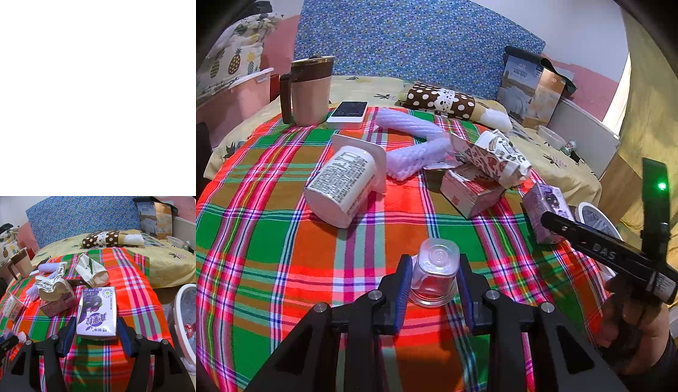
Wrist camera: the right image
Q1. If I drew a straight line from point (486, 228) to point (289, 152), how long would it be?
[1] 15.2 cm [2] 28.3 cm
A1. 2

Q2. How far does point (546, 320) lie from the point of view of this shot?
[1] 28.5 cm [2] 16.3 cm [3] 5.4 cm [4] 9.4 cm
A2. 3

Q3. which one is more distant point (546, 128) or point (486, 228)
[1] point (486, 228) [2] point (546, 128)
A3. 2

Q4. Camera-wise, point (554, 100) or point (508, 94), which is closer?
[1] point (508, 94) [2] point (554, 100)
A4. 2

